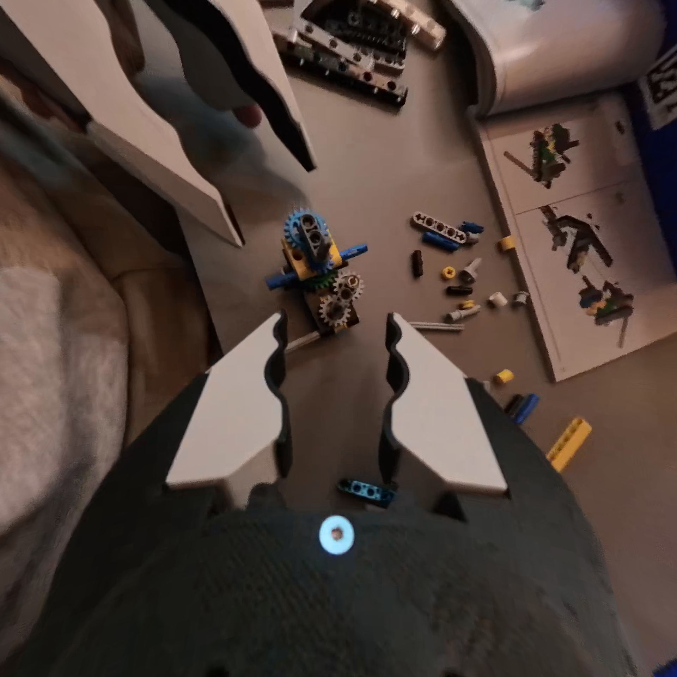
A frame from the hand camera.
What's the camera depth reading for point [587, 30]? Approx. 0.175 m
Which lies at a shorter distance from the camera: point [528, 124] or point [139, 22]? Point [139, 22]
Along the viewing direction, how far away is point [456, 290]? Approx. 0.185 m
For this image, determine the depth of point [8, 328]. Approx. 0.113 m
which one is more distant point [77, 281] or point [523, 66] Point [523, 66]
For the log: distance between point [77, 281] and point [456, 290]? Approx. 0.214 m
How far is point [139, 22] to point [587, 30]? Approx. 0.267 m
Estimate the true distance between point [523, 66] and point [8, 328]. Approx. 0.294 m
